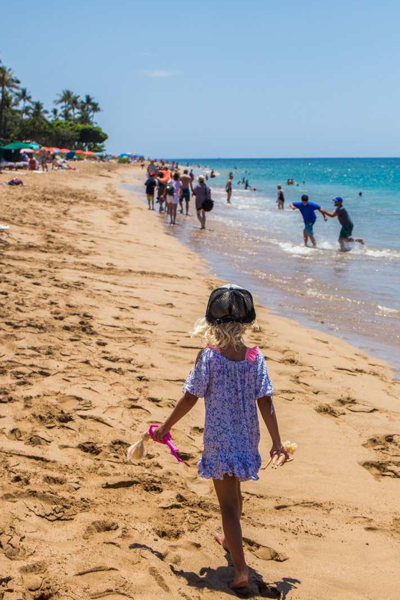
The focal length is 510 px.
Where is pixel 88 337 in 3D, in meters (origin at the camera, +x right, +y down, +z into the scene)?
(-1.14, 0.39, 5.21)

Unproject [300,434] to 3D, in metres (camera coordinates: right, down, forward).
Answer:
(0.79, 1.05, 3.97)

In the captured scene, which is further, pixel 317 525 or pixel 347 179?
pixel 347 179

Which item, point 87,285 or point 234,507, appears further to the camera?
point 87,285

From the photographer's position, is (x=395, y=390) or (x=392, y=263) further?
(x=392, y=263)

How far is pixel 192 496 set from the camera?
3.11 metres

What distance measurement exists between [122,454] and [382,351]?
3823mm

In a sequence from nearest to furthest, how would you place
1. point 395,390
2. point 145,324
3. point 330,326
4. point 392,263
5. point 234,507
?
point 234,507
point 395,390
point 145,324
point 330,326
point 392,263

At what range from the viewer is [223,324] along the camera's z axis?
8.12ft

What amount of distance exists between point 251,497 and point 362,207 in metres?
29.0

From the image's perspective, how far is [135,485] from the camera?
3130 mm

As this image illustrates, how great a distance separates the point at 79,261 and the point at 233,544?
22.2 ft

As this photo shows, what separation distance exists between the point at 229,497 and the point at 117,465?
1.07m

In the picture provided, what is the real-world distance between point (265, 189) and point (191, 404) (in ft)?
160

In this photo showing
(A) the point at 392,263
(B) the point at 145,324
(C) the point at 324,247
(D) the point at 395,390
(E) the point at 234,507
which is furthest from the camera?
(C) the point at 324,247

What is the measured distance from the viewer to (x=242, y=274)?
1003 cm

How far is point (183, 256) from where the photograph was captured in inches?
434

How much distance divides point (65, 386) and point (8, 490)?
131 cm

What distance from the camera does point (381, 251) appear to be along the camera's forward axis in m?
13.9

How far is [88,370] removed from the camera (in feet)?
14.7

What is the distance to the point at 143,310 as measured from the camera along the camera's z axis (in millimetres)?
6398

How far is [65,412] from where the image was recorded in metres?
3.79

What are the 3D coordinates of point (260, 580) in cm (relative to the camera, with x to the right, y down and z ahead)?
(30, 138, 251)
